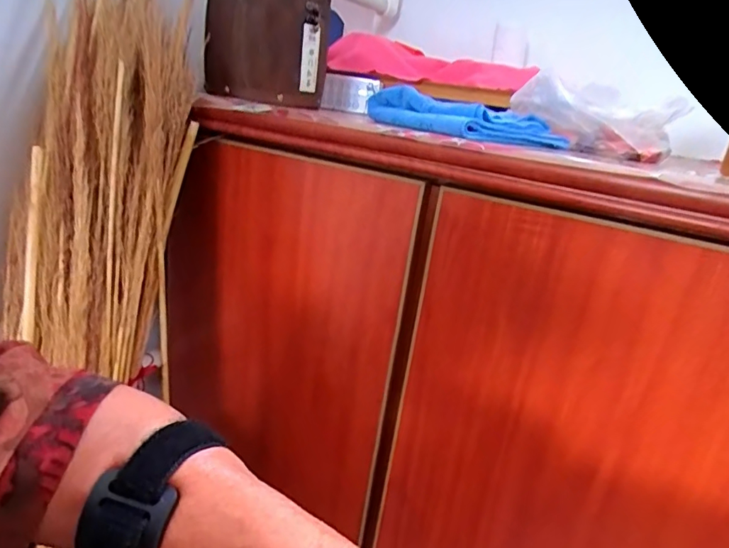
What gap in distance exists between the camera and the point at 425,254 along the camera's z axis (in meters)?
0.530

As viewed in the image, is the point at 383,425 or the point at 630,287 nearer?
the point at 630,287

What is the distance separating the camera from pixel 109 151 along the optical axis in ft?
1.759

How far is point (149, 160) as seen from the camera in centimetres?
53.8

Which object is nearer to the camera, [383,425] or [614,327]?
[614,327]

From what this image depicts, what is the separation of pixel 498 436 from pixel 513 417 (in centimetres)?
3.3

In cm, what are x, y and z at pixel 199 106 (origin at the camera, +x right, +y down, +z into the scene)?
(-20.6, -20.8, 61.1)

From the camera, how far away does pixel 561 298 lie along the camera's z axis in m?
0.466

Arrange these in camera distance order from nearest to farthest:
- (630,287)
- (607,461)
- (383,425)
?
(630,287) < (607,461) < (383,425)

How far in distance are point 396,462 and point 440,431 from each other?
3.04 inches

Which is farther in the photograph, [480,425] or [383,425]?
[383,425]

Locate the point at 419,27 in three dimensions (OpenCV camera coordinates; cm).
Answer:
(12.2, -54.7, 108.7)

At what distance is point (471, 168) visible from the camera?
455 mm

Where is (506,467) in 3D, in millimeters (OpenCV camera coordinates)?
(158, 214, 543)

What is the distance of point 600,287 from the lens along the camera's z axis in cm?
44.8

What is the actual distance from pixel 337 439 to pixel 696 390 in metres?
0.429

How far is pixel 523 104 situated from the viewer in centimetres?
60.2

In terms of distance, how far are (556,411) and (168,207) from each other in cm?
48.0

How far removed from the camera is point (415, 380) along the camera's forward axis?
0.574 m

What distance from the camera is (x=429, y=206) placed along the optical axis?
0.514m

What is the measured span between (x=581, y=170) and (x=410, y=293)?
0.724 ft

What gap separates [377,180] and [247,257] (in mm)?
222

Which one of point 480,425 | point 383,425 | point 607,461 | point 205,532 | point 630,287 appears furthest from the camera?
point 383,425
